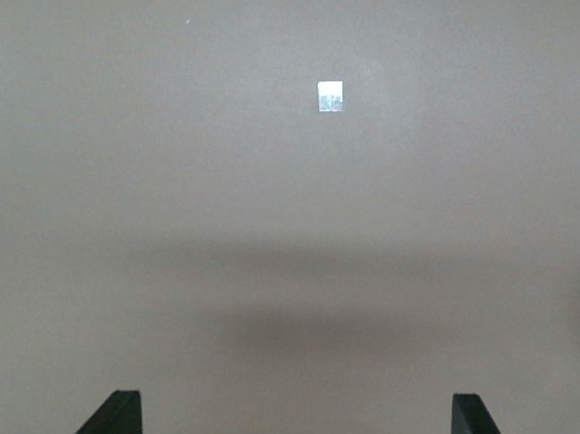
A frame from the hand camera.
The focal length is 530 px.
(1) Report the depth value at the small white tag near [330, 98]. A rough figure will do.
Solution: Roughly 531 mm.
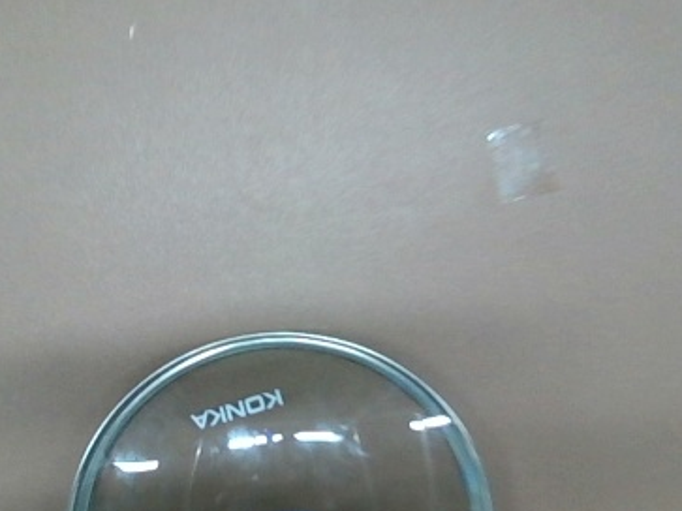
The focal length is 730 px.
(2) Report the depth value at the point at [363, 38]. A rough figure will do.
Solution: Roughly 293 mm.
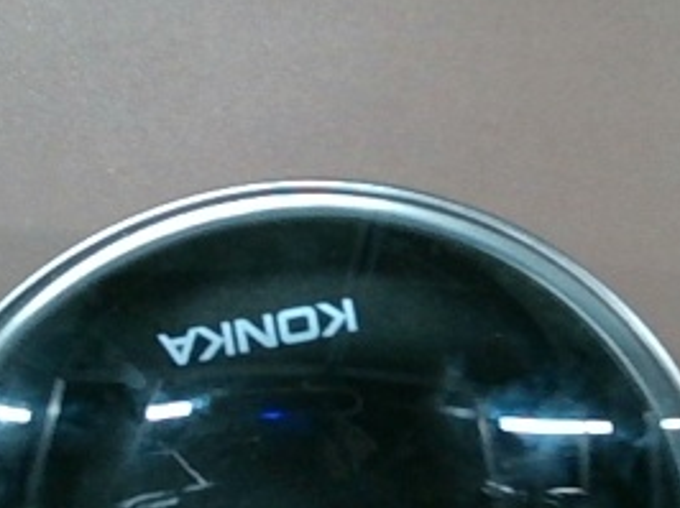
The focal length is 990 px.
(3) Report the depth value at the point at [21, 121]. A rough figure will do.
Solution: Roughly 267 mm.
